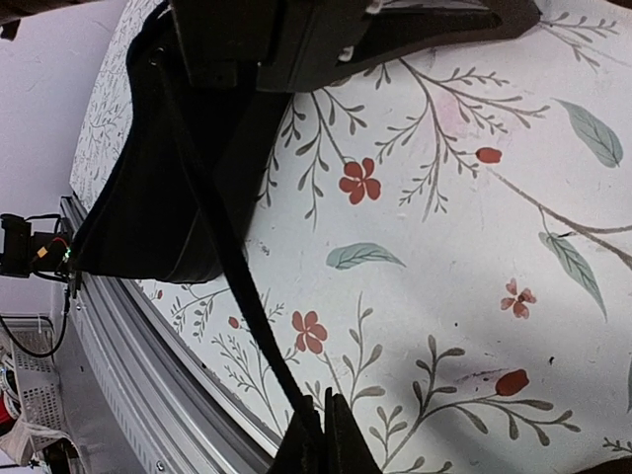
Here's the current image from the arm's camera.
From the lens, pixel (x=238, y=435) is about 16 centimetres away.
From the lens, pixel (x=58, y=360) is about 54 centimetres away.
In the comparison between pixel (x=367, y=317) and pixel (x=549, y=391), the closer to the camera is pixel (x=549, y=391).
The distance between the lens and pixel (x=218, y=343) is 17 centimetres.
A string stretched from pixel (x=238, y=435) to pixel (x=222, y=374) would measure 4 centimetres.
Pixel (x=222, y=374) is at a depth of 17 centimetres.
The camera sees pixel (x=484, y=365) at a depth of 9 centimetres.
